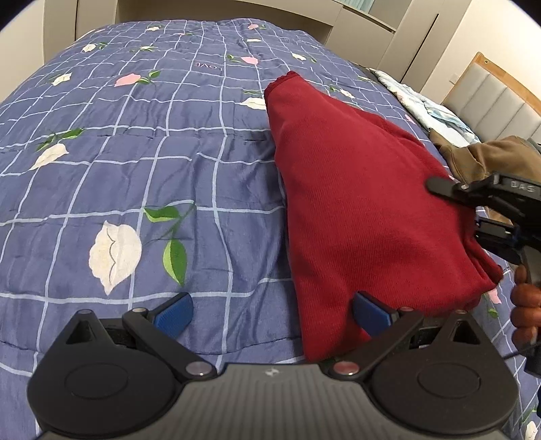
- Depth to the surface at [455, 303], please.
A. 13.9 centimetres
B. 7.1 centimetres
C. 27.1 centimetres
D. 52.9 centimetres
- A
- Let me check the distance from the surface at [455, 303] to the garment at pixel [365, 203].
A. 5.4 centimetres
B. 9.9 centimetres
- B
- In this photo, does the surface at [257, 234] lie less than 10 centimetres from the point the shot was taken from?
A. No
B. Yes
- A
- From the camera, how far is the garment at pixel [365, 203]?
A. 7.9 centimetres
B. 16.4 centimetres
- B
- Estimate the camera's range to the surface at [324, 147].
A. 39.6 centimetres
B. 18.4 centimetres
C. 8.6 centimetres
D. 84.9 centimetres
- B
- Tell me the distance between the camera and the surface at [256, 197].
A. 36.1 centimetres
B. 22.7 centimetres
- B
